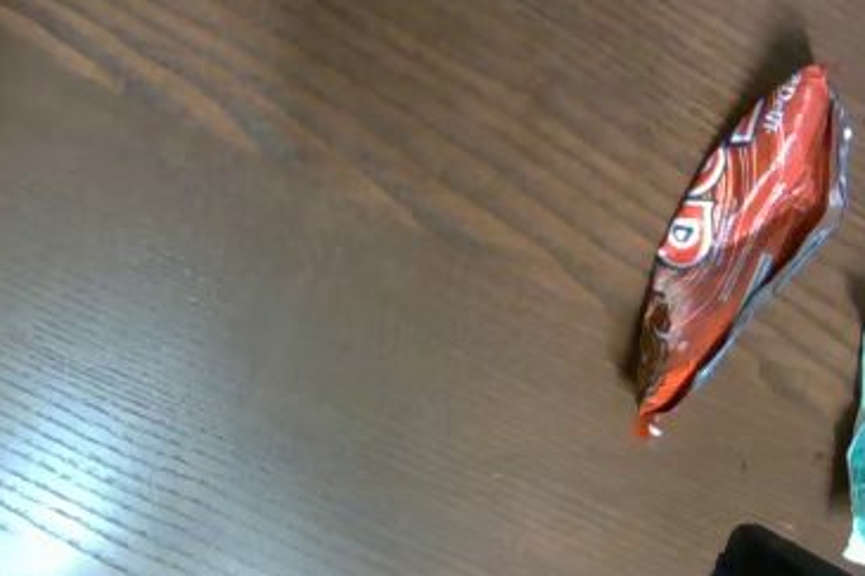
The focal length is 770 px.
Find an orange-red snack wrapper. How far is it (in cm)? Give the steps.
Pixel: (766, 200)
Opposite edges: (680, 208), (776, 289)
Span in pixels = √((776 - 680)² + (289 - 208)²) = 126 px
Actual span ≈ 5.1 cm
Distance = focal length · actual span / span in pixels = 770 · 5.1 / 126 = 31.2 cm
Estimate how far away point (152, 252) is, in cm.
31.0
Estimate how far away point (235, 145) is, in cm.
31.0
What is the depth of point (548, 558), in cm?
34.1
